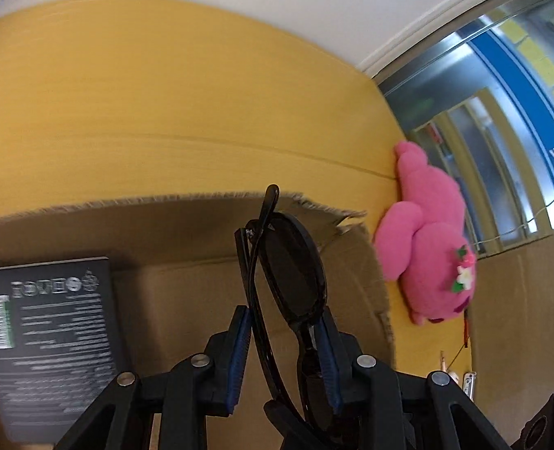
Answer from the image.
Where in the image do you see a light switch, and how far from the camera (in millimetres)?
No light switch in view, so I can't say.
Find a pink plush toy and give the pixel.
(432, 260)
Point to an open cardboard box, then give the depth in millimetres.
(187, 219), 128 mm
